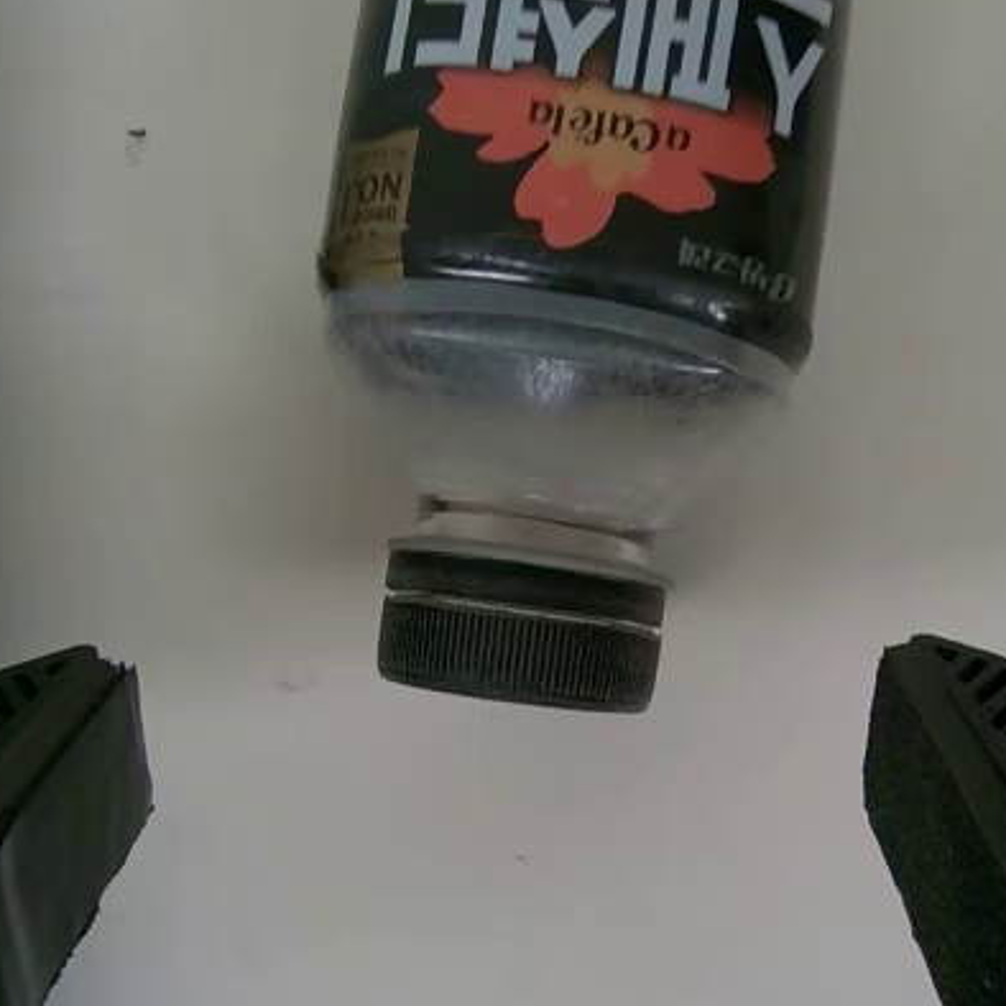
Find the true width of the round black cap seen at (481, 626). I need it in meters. 0.018 meters.
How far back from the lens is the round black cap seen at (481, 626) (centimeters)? 12.9 centimeters.
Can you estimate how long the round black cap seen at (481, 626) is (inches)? 1.5 inches.
